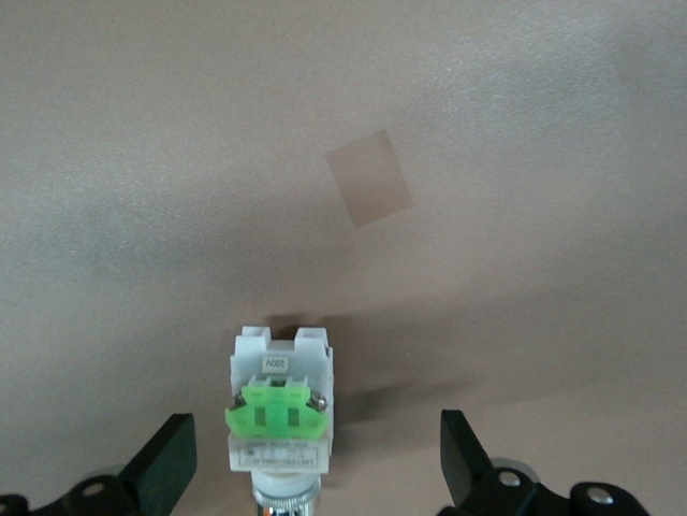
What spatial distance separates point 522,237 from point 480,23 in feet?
0.257

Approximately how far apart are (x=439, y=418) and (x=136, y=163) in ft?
0.529

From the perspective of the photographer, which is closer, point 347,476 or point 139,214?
point 139,214

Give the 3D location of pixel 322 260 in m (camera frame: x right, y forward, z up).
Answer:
(-0.010, 0.165, 0.001)

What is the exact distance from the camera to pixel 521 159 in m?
0.154

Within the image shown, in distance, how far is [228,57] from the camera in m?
0.148

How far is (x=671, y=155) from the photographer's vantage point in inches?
5.99

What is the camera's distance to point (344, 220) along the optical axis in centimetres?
16.1

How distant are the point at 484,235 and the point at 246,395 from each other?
106 millimetres

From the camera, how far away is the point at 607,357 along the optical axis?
171mm

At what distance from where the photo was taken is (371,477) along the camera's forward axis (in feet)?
0.615

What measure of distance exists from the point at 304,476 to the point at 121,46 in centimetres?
17.2

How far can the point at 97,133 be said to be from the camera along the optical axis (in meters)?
0.156

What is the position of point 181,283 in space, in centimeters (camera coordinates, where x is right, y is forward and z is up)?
(-6.7, 16.8, -0.8)

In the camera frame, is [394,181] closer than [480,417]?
Yes

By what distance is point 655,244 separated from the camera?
0.524ft
